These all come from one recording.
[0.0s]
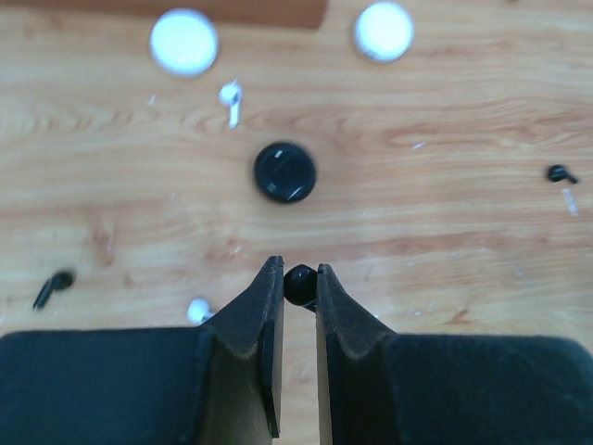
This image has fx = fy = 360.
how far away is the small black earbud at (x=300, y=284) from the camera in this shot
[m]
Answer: 0.144
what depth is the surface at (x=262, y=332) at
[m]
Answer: 0.078
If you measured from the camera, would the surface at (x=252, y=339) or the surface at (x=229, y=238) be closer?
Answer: surface at (x=252, y=339)
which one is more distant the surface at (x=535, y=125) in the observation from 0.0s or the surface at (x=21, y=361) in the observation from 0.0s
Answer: surface at (x=535, y=125) in the observation from 0.0s
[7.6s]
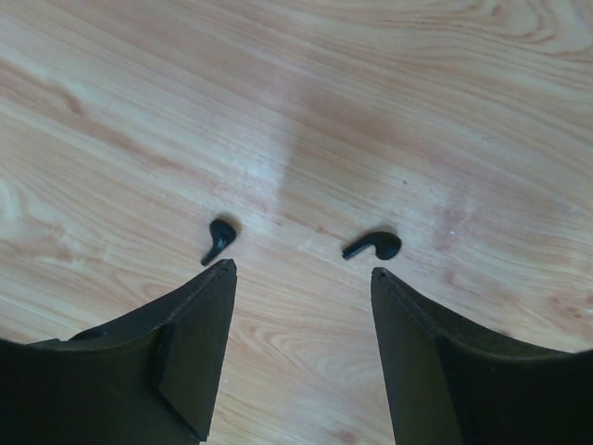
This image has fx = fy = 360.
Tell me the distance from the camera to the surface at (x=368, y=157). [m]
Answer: 0.184
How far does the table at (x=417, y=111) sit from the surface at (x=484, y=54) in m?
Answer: 0.037
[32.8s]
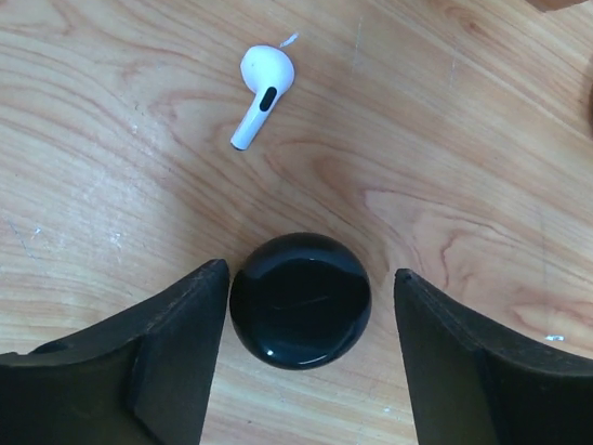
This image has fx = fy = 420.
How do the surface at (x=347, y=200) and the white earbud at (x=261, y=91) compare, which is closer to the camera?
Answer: white earbud at (x=261, y=91)
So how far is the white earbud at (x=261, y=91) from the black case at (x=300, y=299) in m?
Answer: 0.067
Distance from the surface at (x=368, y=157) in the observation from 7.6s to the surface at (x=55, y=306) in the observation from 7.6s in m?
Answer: 0.228
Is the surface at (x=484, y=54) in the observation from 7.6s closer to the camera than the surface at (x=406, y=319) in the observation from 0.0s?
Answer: Yes
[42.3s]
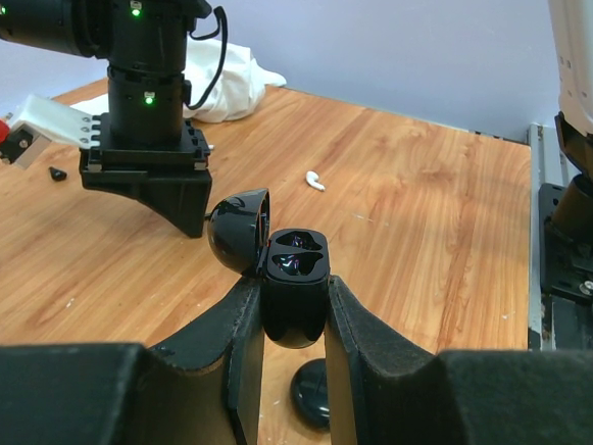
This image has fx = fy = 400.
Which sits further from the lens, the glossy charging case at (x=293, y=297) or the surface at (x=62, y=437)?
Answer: glossy charging case at (x=293, y=297)
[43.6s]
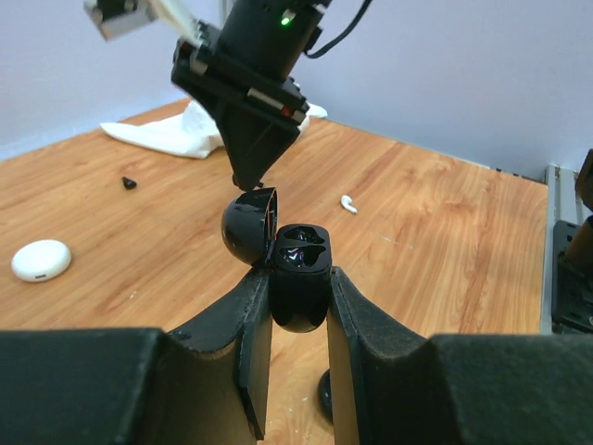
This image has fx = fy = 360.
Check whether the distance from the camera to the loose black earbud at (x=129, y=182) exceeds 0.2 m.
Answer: Yes
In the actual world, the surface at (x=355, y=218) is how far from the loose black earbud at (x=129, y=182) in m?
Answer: 0.306
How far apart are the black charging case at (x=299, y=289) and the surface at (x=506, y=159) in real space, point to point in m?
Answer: 0.715
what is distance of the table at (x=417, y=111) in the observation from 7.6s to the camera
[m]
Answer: 0.173
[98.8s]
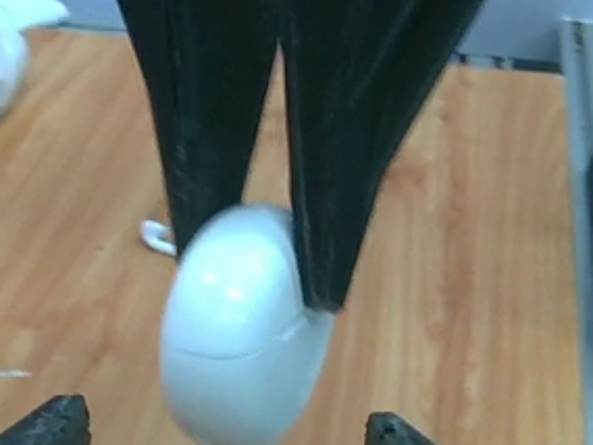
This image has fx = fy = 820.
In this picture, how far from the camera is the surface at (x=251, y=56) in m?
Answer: 0.165
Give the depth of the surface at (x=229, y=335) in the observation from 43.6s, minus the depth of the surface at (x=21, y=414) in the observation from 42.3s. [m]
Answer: 0.044
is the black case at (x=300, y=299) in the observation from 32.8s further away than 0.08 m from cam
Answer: Yes
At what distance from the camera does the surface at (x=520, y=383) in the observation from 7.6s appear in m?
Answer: 0.047
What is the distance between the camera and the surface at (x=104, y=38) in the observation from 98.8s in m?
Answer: 0.707
